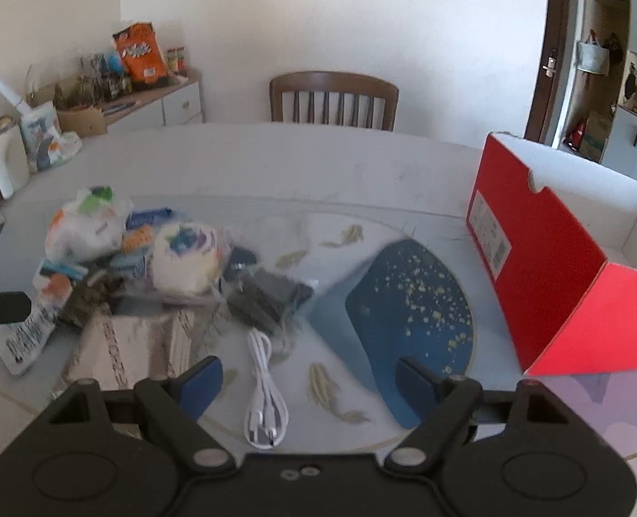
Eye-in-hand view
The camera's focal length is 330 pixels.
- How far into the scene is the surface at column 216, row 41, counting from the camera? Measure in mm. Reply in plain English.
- In camera coordinates, the surface at column 216, row 41 has a depth of 1020 mm.
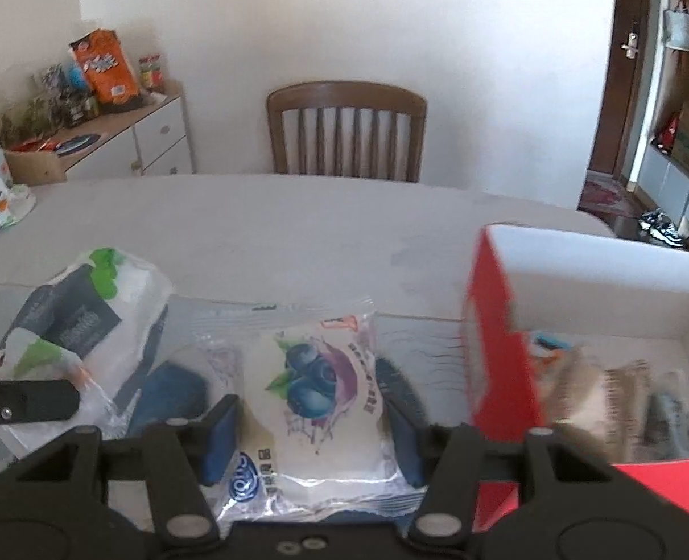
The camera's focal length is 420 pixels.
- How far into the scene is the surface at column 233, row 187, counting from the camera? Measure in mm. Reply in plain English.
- In camera coordinates, the surface at column 233, row 187 has a depth of 622 mm.
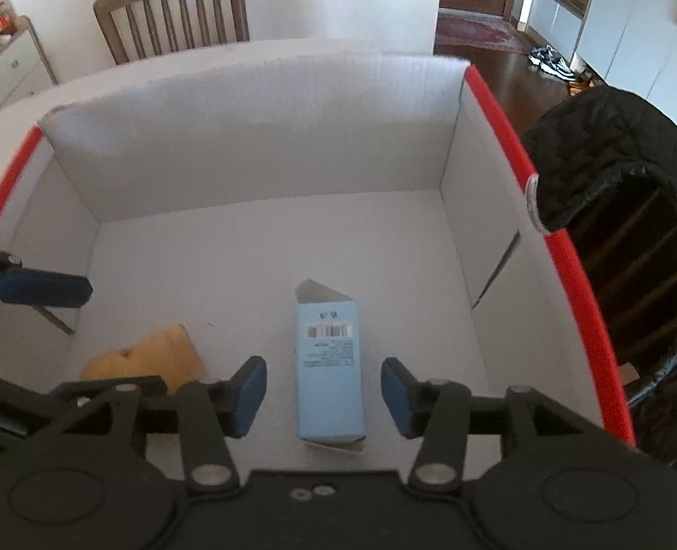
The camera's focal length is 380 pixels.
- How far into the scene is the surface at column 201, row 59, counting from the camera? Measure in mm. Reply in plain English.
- In camera coordinates, the surface at column 201, row 59 has a depth of 401 mm.
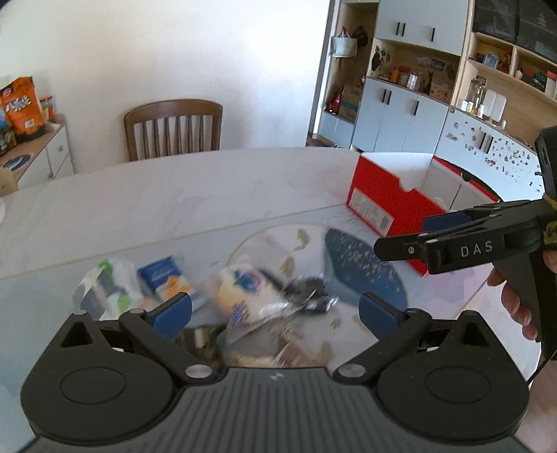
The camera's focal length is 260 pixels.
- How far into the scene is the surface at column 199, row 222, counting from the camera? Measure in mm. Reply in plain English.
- In camera coordinates, the surface at column 199, row 222 has a depth of 393 mm.
